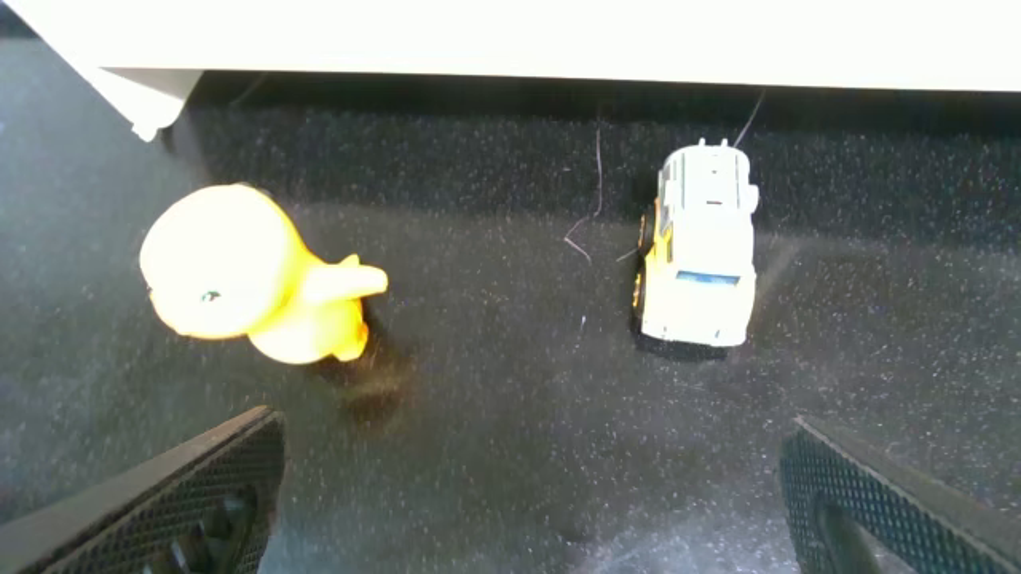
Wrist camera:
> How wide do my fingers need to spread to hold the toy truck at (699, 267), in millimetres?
~54 mm
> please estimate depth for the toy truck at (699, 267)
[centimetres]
~25.9 cm
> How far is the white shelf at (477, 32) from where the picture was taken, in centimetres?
~29.6 cm
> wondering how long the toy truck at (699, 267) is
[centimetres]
~11.0 cm
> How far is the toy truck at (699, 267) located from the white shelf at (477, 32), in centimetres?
~18.1 cm
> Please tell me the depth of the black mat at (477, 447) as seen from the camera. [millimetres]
~294 mm
